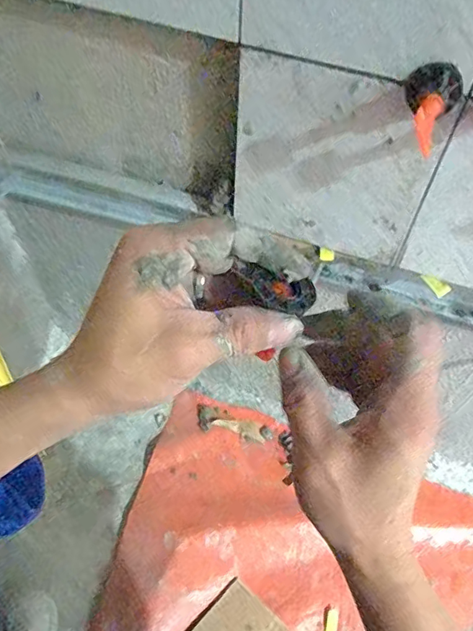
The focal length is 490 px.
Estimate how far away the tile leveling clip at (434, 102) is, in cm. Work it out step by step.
Edges: (427, 63), (427, 157)
Physical span ≈ 5.6 cm
Span in the image = 157 - 63 = 94 px
Distance = focal length * physical span / span in the image = 490 * 5.6 / 94 = 29.2 cm
